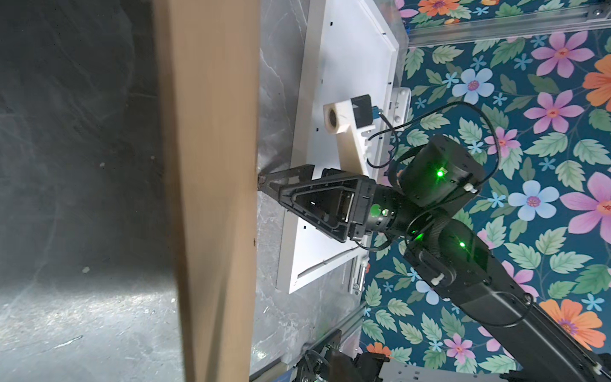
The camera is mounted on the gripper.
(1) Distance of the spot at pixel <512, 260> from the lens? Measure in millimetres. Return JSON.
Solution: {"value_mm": 737}
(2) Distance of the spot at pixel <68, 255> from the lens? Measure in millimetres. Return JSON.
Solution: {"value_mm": 181}
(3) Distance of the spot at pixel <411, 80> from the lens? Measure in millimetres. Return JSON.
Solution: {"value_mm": 872}
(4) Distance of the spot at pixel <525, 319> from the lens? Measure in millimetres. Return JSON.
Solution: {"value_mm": 338}
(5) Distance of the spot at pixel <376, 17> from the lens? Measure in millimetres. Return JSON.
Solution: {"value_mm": 537}
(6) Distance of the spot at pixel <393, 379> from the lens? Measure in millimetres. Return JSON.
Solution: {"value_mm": 490}
